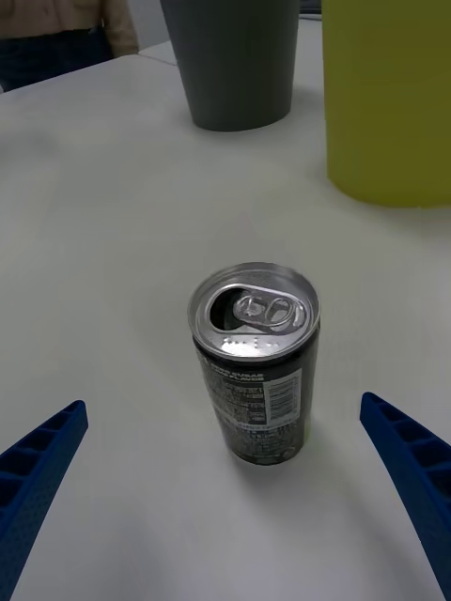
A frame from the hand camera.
The vector from the surface at (203, 12) to the can at (255, 362) has a length of 46.2 centimetres.
Measured point to point, the surface at (379, 173) and the surface at (102, 200) are 29.8 centimetres apart.
Of the surface at (114, 559) and the can at (255, 362), the one nearer the lens is the can at (255, 362).
The distance between the lens and the surface at (145, 509) is 19.0 centimetres.
